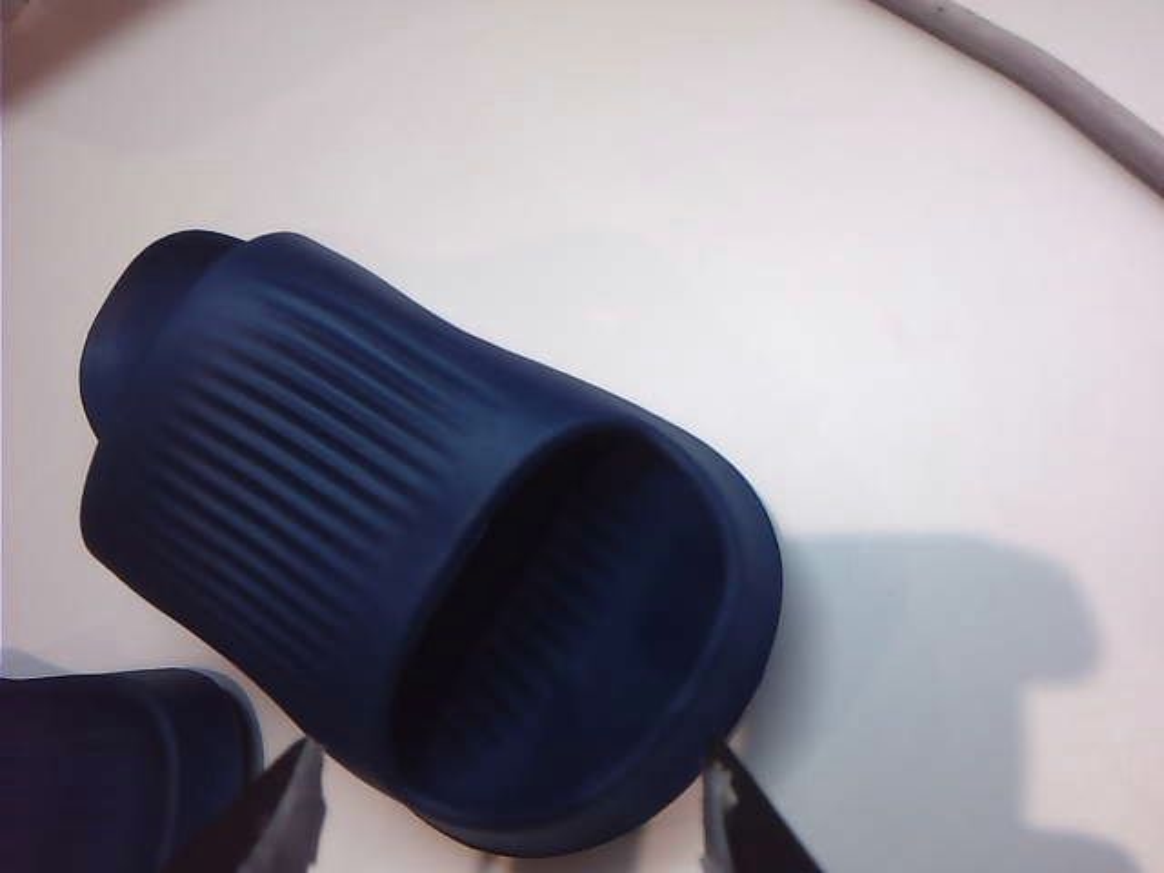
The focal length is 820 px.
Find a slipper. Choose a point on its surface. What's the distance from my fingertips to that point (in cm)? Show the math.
Where the fingertips would meet: pixel (515, 755), depth ≈ 9.6 cm
Slipper: pixel (499, 582), depth ≈ 19.3 cm
Ahead = object depth - fingertip depth = 19.3 - 9.6 = 9.7 cm
Right of the fingertips ≈ -1.3 cm
Down from the fingertips ≈ -0.2 cm
Straight-line distance = sqrt(ahead^2 + right^2 + down^2) = sqrt(9.7^2 + (-1.3)^2 + (-0.2)^2) = 9.8 cm
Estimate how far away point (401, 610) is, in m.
0.168
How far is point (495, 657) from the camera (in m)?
0.187
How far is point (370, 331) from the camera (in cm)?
18.4
